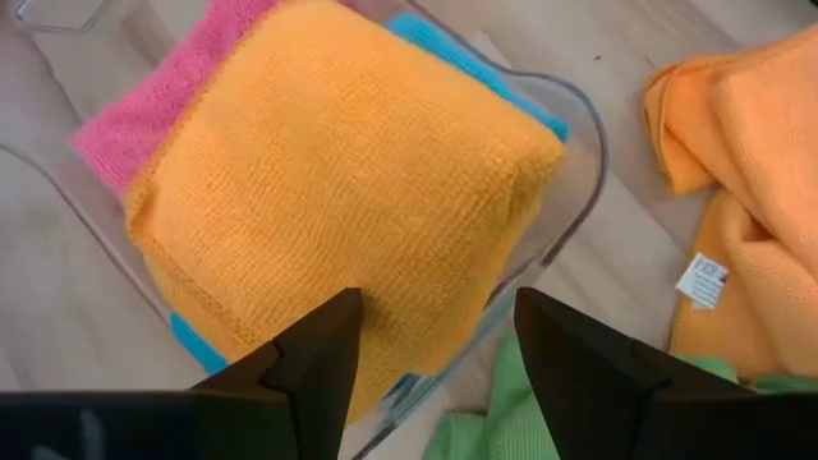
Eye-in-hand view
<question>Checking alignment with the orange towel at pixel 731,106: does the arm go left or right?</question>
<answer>right</answer>
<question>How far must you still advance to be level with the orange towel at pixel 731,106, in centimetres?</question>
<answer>roughly 10.9 cm</answer>
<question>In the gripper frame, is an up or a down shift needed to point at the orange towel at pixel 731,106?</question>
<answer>up</answer>
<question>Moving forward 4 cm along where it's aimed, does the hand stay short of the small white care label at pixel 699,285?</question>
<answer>yes</answer>
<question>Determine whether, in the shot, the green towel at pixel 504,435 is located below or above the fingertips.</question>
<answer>below</answer>
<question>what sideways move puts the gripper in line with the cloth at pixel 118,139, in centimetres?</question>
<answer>left: 16.1 cm</answer>
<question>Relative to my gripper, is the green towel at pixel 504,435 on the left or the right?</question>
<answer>right</answer>
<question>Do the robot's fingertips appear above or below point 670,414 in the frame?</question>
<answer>above</answer>
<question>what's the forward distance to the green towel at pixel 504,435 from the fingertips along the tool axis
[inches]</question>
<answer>roughly 2.7 in</answer>
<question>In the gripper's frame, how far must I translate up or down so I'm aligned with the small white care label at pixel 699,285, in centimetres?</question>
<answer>down: 4.3 cm</answer>
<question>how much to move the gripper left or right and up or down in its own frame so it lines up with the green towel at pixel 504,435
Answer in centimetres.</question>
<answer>right: 4.0 cm, then down: 11.8 cm</answer>
